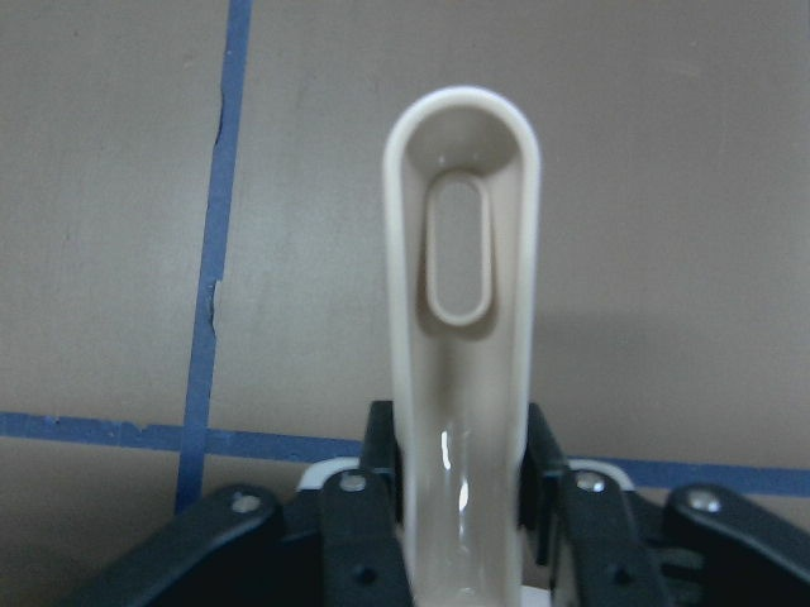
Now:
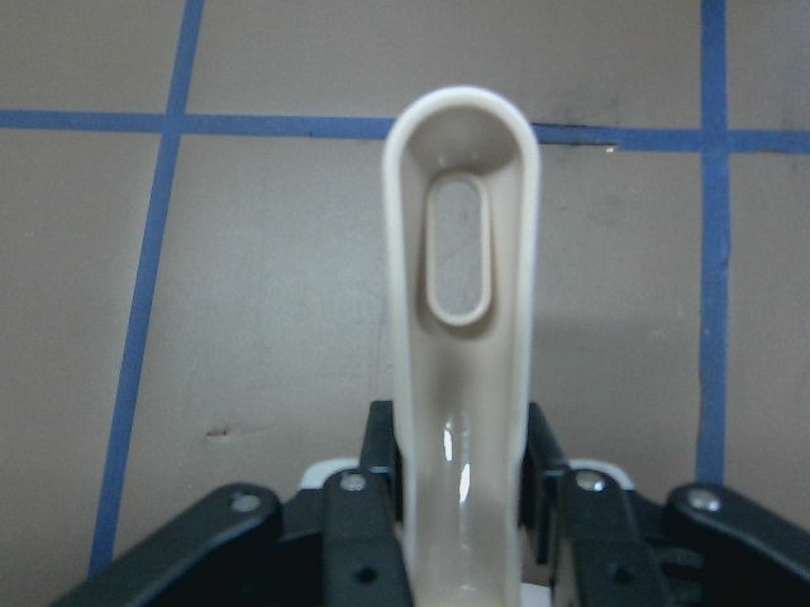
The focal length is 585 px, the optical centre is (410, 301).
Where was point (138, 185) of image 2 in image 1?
out of view
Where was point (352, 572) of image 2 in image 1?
on the gripper
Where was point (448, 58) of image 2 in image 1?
out of view
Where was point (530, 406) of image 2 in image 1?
on the gripper
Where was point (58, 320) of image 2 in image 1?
out of view
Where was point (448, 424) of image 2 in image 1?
moved
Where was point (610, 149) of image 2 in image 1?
out of view
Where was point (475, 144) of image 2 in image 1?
moved
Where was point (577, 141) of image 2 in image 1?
out of view
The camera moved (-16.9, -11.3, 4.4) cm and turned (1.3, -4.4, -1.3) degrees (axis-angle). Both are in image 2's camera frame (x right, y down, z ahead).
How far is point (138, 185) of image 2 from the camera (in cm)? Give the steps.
Same point in image 1: out of view, so can't triangulate
Depth by eye: about 28.4 cm
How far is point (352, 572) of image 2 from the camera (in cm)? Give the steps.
Same point in image 1: it moves with the camera, so can't triangulate
Depth by eye: about 8.2 cm
